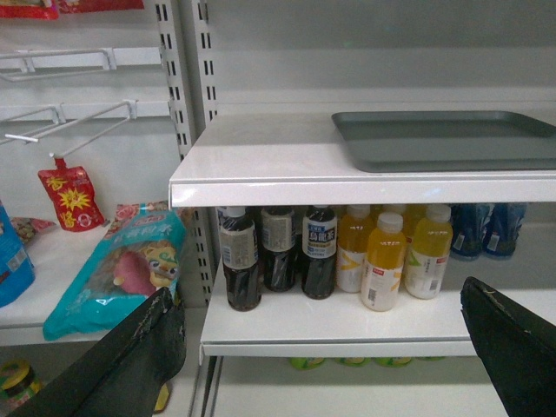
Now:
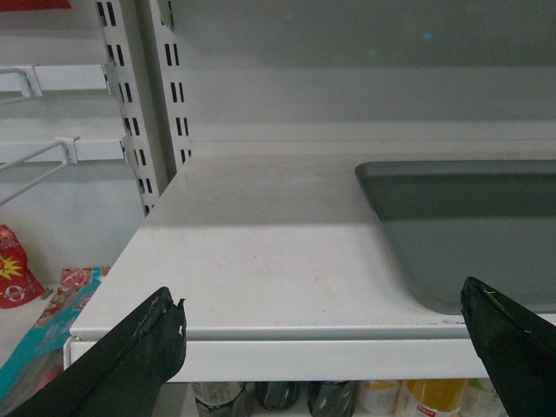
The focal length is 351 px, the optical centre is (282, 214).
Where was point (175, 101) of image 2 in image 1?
[206, 74]
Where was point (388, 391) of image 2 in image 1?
[356, 269]
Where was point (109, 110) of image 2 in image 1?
[160, 81]
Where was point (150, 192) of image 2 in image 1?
[185, 144]
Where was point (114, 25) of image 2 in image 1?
[166, 20]
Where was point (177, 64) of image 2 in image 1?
[209, 47]
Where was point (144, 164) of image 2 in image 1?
[182, 122]
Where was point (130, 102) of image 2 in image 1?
[174, 75]
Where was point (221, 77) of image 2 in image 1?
[240, 57]
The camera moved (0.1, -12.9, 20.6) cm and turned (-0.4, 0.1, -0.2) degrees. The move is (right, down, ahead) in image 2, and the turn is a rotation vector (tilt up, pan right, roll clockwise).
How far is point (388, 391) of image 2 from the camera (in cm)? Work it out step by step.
Match in image 1: (356, 269)
Lens distortion: small
With the camera's turn undone = (356, 269) rotated by (0.4, -0.1, 0.2) degrees = (355, 267)
Disparity in y = 267 − 391 = -124 px
Pixels from centre = 267 − 214 = 53 px
Depth = (focal length × move down − pixels from centre × move ahead) / disparity = (351 × (-12.9) − 53 × 20.6) / (-124) = (-4527.9 − 1091.8) / (-124) = -5619.7 / (-124) = 45.3 cm
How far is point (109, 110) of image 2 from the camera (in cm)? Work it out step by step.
Match in image 1: (160, 81)
Lens distortion: small
With the camera's turn undone = (160, 81) rotated by (0.4, -0.1, 0.2) degrees = (159, 78)
Disparity in x = 159 − 109 = 50 px
Pixels from centre = 159 − 282 = -123 px
Depth = (focal length × move right − pixels from centre × move ahead) / disparity = (351 × 0.1 − (-123) × 20.6) / 50 = (35.1 − (-2533.8)) / 50 = 2568.9 / 50 = 51.4 cm
